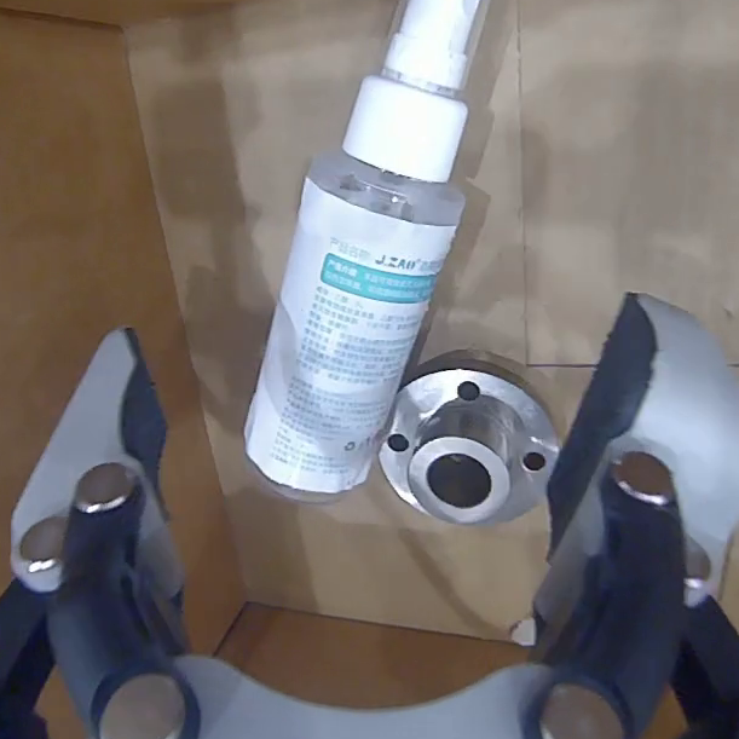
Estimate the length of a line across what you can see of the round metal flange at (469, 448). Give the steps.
Physical size ≈ 4.7 cm
Edge pixels: (444, 520), (498, 368)
Size in the image = √((498 − 444)² + (520 − 368)²) = 161 px
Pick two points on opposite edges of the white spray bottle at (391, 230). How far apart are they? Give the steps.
Physical size ≈ 3.6 cm
Edge pixels: (301, 200), (448, 249)
Size in the image = √((448 − 301)² + (249 − 200)²) = 155 px
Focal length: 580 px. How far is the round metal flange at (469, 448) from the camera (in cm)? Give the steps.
Depth = focal length × physical size / size in the image = 580 × 4.7 / 161 = 16.9 cm
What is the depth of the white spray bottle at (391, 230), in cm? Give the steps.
Depth = focal length × physical size / size in the image = 580 × 3.6 / 155 = 13.5 cm
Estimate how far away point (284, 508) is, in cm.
21.3
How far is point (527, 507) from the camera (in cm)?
17.2
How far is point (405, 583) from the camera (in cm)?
20.8
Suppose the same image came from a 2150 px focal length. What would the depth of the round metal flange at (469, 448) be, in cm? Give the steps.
Depth = focal length × physical size / size in the image = 2150 × 4.7 / 161 = 62.8 cm
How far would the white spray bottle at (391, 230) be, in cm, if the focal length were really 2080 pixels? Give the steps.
Depth = focal length × physical size / size in the image = 2080 × 3.6 / 155 = 48.3 cm
